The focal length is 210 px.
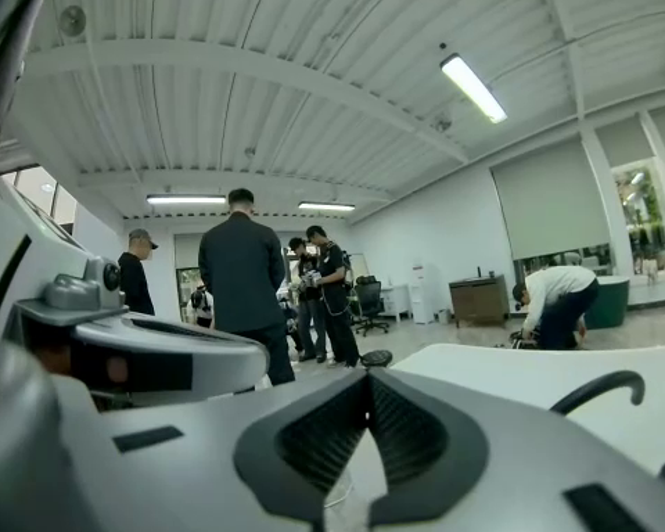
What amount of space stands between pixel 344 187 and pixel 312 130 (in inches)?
61.89

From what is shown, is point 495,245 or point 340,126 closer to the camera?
point 340,126

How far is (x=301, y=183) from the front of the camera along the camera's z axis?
334.9 cm

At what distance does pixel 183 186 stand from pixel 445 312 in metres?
4.523

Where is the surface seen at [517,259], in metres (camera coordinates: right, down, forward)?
(2.832, -0.094, 2.462)

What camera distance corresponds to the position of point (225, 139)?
2.147 metres

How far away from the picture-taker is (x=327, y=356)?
2.774m

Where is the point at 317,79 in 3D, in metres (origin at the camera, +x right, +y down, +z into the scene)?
(-0.182, -1.578, 1.442)

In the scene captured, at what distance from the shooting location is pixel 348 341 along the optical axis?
221.3 centimetres

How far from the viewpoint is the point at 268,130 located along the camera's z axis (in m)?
2.150

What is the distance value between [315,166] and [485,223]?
2901 mm

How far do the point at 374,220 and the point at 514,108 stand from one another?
147.02 inches

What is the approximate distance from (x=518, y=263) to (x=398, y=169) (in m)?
2.567

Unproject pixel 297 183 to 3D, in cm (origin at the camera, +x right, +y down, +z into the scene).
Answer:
(-60.1, -134.1, 331.1)

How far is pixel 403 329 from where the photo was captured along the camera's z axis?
348.4 centimetres

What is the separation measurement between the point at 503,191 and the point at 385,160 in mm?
1987

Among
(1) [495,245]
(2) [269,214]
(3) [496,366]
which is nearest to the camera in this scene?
(3) [496,366]

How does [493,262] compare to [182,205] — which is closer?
[493,262]

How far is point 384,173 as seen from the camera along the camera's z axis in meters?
3.453

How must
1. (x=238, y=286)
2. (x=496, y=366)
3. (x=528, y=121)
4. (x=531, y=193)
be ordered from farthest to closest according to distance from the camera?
1. (x=531, y=193)
2. (x=528, y=121)
3. (x=238, y=286)
4. (x=496, y=366)

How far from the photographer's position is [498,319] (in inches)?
90.07

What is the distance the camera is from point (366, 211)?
16.505ft

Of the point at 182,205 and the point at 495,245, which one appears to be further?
the point at 182,205
